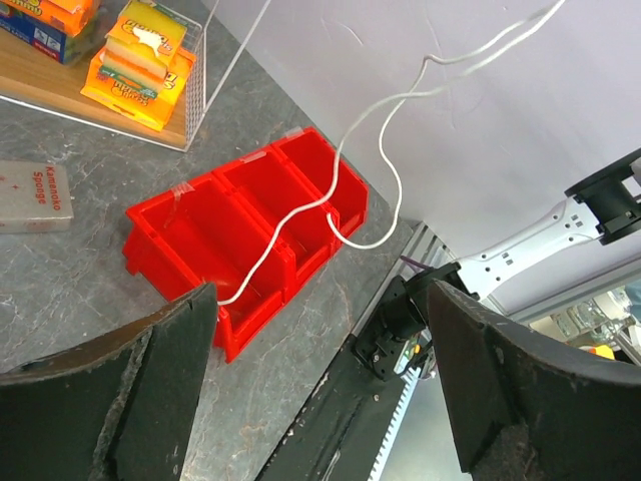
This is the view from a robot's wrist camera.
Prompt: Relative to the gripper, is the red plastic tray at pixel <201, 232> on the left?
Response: Yes

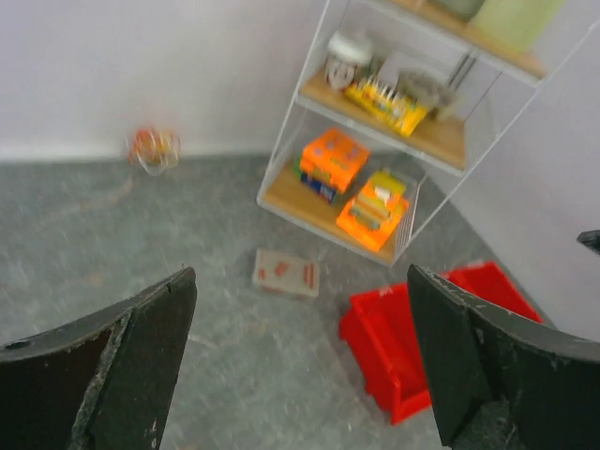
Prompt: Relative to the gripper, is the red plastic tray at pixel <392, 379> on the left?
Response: No

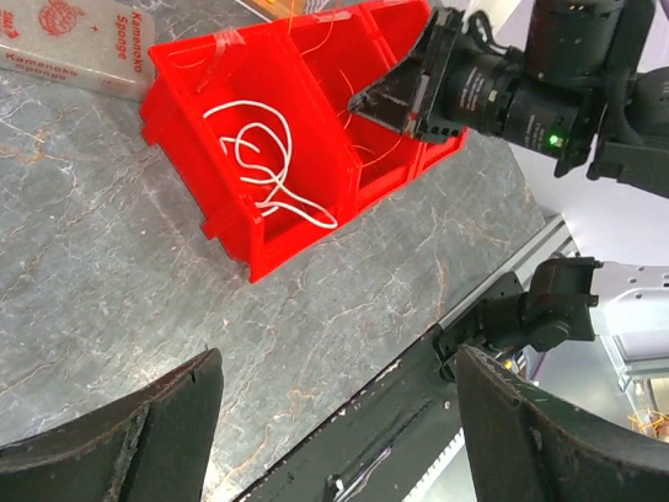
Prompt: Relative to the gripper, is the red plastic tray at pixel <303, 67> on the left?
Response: Yes

